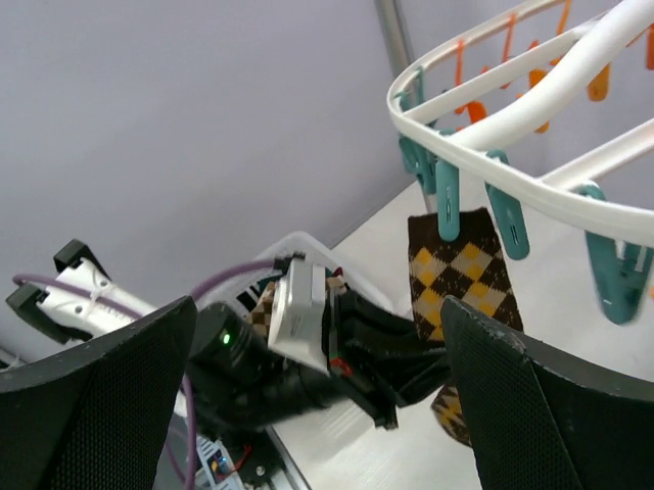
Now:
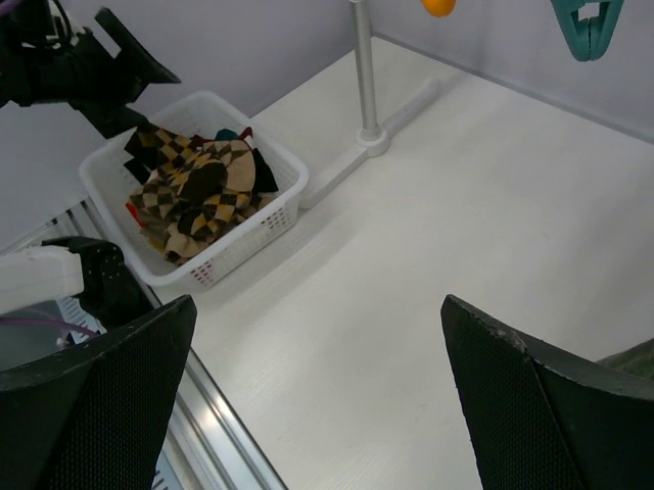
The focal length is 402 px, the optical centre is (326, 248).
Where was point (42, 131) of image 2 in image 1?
[176, 275]
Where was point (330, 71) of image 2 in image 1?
[404, 197]
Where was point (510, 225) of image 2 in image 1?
[592, 346]
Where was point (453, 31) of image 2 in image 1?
[513, 155]
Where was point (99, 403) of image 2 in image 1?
on the gripper
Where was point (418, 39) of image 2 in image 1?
hidden
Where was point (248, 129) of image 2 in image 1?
[339, 268]
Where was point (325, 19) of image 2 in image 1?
[395, 153]
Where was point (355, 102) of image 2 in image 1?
hidden
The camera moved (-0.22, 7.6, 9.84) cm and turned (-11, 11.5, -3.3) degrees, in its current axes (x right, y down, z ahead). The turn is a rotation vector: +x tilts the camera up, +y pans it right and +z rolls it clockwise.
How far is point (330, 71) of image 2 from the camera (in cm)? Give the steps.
Same point in image 1: (404, 197)
Lens distortion: small
With the camera's turn undone = (404, 197) rotated by (11, -11.5, 3.3) degrees = (329, 120)
Parallax in y = 120 - 71 = 49 px
Pixels from centre = 120 - 248 = -128 px
Depth = (focal length × move down - pixels from centre × move ahead) / parallax = (402 × 7.6 - (-128) × 9.84) / 49 = (3055.2 - (-1259.52)) / 49 = 4314.72 / 49 = 88.1 cm
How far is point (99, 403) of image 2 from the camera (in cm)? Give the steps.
Same point in image 1: it moves with the camera, so can't triangulate
Estimated depth ≈ 8.6 cm
